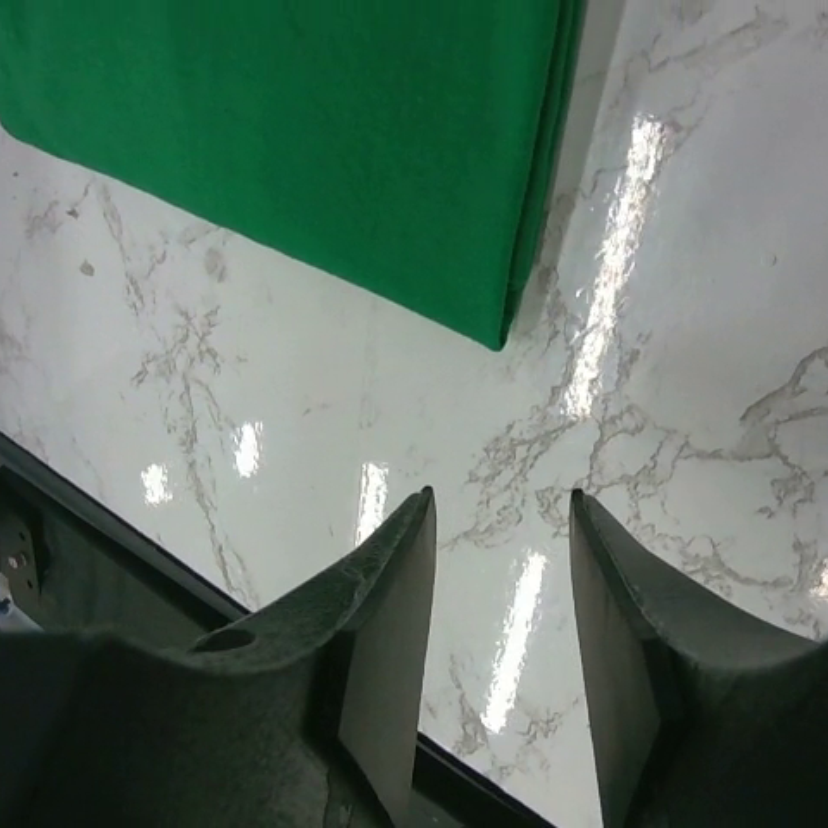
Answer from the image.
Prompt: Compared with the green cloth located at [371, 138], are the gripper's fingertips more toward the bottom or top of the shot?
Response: Bottom

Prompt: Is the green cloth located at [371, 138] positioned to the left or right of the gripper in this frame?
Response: Left

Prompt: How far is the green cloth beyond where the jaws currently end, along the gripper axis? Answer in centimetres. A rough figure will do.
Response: Around 9 cm

